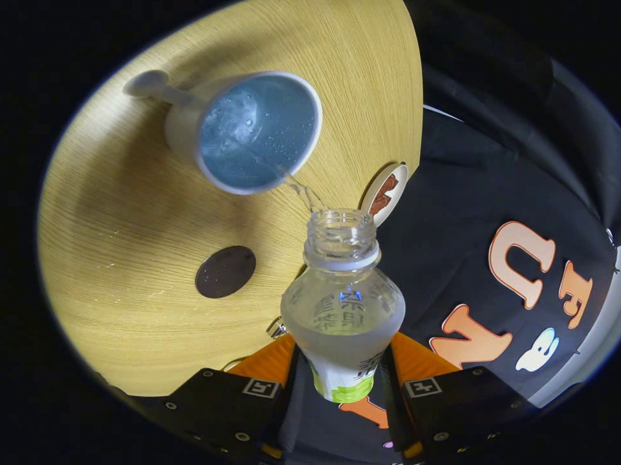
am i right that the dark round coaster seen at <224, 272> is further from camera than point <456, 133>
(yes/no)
No

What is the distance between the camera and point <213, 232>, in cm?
24.9 cm

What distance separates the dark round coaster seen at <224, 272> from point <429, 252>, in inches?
22.2 in

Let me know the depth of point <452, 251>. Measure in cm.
54.4 cm

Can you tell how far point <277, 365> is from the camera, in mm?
90 mm

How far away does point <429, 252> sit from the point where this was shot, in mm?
571 mm

